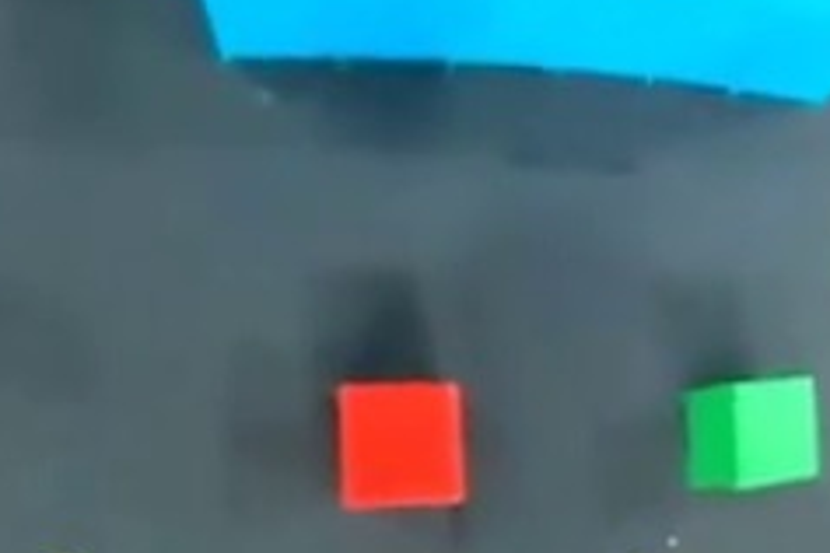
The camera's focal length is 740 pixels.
Edge to edge, the small red cube at <400, 428> spans 30 millimeters.
The green cube at <751, 432> has a depth from the camera of 183 millimeters.
A string stretched from the green cube at <751, 432> to the small red cube at <400, 428> would measure 100 millimeters.
The estimated depth of the small red cube at <400, 428> from the camera is 180 millimeters.
